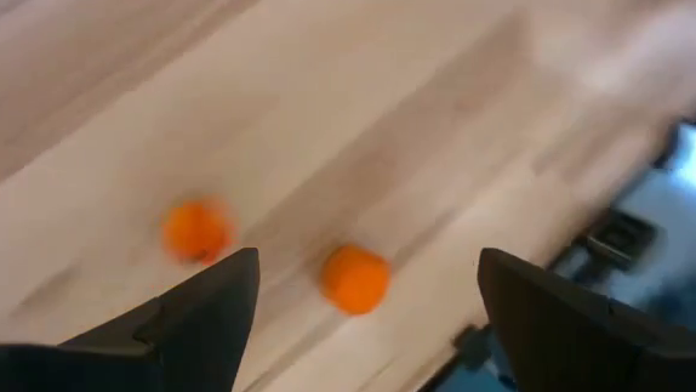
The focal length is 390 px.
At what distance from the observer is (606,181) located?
37.8cm

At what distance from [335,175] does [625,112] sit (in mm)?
291

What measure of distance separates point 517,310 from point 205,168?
153 mm

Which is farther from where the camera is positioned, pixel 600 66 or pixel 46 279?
pixel 600 66

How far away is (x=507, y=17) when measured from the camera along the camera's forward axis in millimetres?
251

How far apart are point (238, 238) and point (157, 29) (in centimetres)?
10.7

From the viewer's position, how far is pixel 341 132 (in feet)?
0.723

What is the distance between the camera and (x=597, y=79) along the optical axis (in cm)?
31.7

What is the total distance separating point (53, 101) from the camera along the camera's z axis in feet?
0.501

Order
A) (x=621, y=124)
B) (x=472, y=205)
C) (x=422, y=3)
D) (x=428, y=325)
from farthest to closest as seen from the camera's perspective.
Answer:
1. (x=621, y=124)
2. (x=428, y=325)
3. (x=472, y=205)
4. (x=422, y=3)

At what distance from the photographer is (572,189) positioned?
35.4 cm

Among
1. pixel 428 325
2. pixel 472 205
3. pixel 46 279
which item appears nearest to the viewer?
pixel 46 279

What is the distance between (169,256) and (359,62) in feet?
0.464

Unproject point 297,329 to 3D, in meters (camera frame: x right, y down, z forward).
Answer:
(-0.033, 0.086, 0.253)

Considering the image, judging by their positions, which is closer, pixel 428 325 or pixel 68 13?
pixel 68 13

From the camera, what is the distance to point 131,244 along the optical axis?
0.185 metres

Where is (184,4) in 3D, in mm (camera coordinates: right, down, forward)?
(-69, -81, 163)

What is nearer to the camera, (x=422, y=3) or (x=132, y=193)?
(x=132, y=193)

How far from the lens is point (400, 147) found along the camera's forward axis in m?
0.244

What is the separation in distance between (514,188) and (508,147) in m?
0.039

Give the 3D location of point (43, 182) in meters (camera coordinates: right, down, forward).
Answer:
(-0.127, -0.006, 0.160)

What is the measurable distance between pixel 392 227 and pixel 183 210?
136 millimetres

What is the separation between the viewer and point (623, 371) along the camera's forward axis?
61 millimetres
